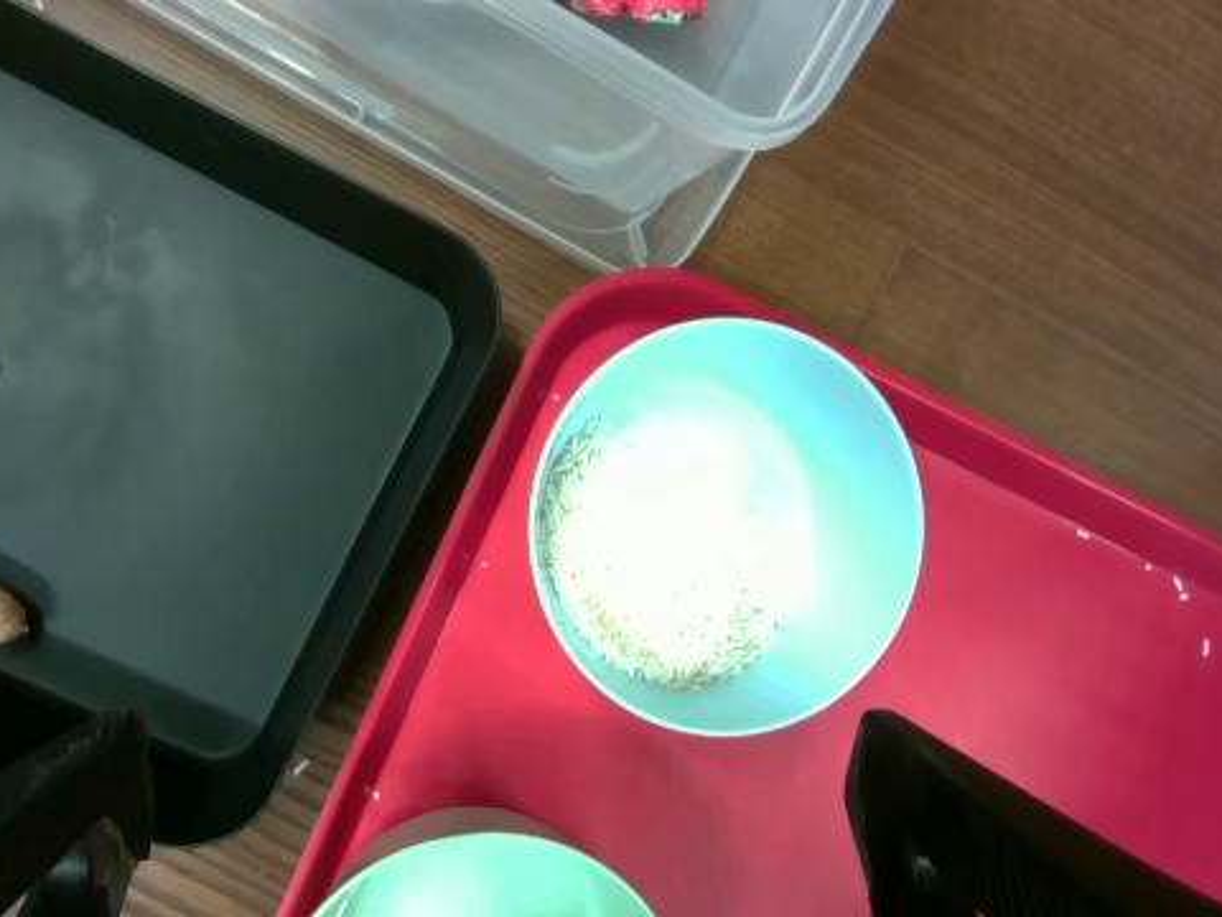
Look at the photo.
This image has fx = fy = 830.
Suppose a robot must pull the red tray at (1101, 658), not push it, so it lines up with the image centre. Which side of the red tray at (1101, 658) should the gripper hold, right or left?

left

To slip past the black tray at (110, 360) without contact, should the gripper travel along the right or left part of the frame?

right

